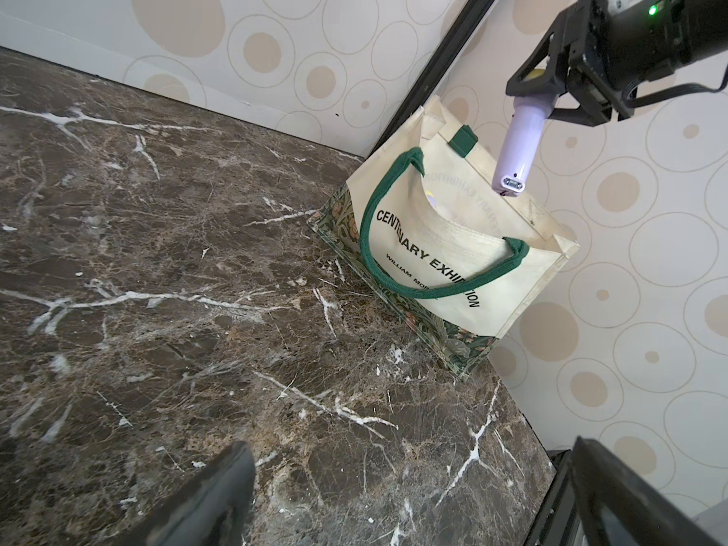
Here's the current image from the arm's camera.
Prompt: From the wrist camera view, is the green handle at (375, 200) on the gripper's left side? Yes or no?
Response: yes

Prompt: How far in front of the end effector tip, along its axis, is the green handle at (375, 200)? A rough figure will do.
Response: It's 29 cm.

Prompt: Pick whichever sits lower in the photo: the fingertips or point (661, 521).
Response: Point (661, 521) is lower in the photo.

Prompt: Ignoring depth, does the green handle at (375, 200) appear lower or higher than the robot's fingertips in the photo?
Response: The green handle at (375, 200) is higher in the photo.

